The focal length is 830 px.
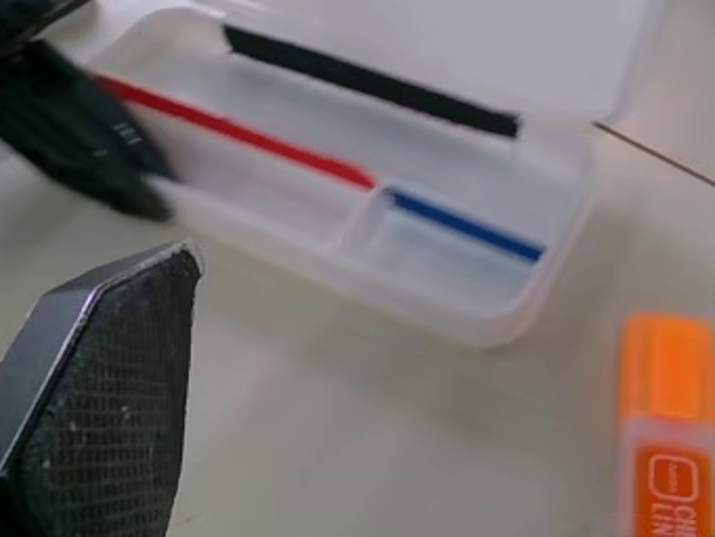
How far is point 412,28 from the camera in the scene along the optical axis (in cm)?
30.8

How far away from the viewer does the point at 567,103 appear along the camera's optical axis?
292mm

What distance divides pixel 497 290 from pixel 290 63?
0.134 meters

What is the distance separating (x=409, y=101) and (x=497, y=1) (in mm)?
51

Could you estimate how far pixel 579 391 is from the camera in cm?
25.0

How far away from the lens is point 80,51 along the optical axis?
0.349 m

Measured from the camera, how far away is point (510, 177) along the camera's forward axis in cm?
30.4

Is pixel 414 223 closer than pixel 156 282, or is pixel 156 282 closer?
pixel 156 282

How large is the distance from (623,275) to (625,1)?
9.5cm

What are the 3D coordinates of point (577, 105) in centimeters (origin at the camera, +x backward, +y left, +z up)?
(-29.1, -7.9, 5.8)

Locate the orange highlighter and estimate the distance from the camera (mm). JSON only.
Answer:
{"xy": [674, 428], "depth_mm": 230}

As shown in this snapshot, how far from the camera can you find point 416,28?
0.307 meters

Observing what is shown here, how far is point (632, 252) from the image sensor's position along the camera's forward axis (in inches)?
11.11

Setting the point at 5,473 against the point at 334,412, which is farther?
the point at 334,412

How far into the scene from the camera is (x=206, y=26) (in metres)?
0.357

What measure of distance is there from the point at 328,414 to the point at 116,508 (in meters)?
0.170

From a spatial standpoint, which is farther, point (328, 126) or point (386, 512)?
point (328, 126)

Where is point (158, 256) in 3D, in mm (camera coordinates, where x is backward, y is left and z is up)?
(-96, 23, 1)
